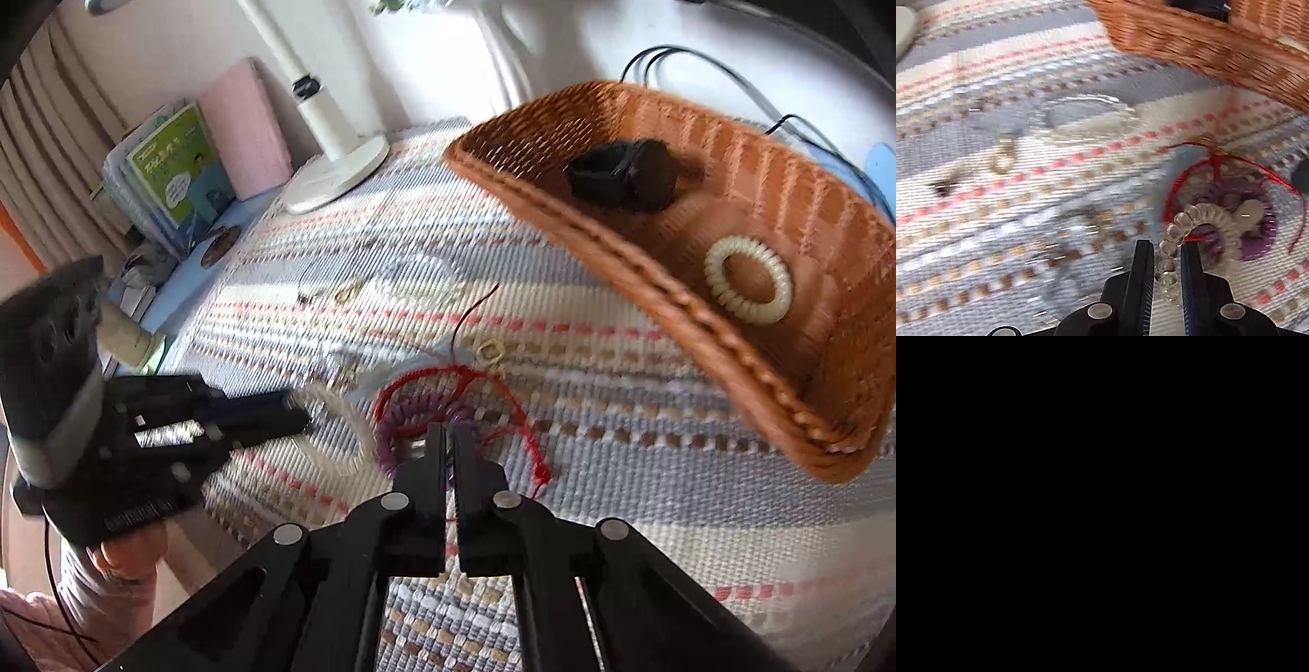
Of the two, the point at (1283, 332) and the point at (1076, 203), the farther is the point at (1076, 203).
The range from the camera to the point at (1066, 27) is 28.5 cm.
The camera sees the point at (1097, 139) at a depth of 20.4 cm.
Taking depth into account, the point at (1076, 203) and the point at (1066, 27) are 19.1 cm apart.
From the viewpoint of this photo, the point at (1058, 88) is 23.1 cm away.
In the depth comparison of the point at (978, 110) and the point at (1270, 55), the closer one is the point at (1270, 55).
